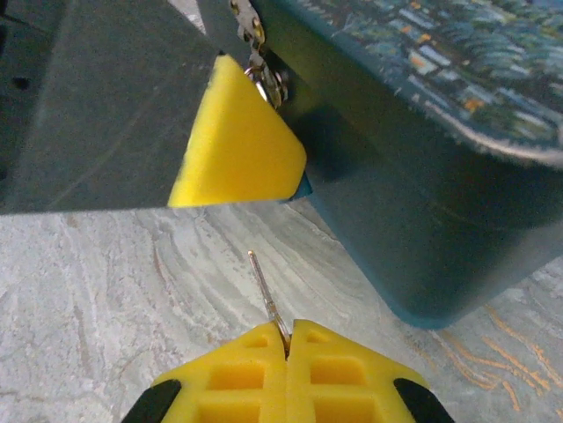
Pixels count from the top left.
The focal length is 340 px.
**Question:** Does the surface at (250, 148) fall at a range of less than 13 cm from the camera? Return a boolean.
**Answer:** true

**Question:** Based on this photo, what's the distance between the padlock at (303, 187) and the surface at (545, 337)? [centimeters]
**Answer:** 9.9

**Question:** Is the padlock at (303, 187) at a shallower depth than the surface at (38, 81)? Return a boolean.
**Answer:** false

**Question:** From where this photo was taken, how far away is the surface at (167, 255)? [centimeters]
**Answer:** 19.3

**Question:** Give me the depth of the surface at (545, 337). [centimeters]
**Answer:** 11.7

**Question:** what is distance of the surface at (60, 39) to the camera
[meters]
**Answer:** 0.066

